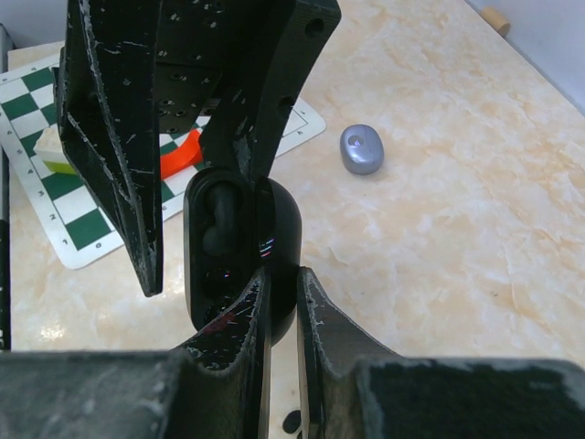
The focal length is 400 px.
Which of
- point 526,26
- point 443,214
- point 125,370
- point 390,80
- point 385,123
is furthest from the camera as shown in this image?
point 526,26

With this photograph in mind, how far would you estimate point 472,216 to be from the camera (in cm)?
43.1

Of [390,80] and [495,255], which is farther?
[390,80]

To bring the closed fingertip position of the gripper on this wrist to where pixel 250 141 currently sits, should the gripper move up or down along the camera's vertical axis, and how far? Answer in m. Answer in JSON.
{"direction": "up", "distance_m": 0.053}

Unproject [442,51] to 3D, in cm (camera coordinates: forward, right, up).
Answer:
(58.2, 22.3, 24.9)

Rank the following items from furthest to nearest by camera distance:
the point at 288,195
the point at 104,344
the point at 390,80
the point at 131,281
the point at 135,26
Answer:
1. the point at 390,80
2. the point at 131,281
3. the point at 104,344
4. the point at 288,195
5. the point at 135,26

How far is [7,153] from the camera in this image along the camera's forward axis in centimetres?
46.3

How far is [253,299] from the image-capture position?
0.109 m

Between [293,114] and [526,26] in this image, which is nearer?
[293,114]

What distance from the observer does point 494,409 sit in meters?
0.031

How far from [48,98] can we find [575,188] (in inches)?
25.98

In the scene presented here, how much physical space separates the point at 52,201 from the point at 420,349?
0.407 metres

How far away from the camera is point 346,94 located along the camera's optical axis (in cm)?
52.9

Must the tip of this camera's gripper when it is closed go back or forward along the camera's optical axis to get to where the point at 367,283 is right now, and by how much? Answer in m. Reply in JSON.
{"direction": "forward", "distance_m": 0.239}

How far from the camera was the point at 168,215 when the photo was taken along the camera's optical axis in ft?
1.382

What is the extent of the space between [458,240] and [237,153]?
1.044ft

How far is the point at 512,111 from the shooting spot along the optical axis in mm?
518

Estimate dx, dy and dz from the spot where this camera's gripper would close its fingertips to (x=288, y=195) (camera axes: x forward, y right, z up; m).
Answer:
(0.002, 0.001, 0.031)

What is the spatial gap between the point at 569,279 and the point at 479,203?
11.6 centimetres

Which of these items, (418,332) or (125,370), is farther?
(418,332)

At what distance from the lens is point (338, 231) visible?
0.417 metres

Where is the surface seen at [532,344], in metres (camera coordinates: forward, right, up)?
(0.358, 0.222, -0.115)

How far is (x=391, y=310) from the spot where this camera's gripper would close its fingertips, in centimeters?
25.3

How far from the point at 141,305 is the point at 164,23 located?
296mm

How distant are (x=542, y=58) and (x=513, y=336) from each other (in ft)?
1.455

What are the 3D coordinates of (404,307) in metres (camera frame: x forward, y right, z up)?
(0.375, 0.107, -0.084)

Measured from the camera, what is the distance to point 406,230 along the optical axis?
1.378 feet
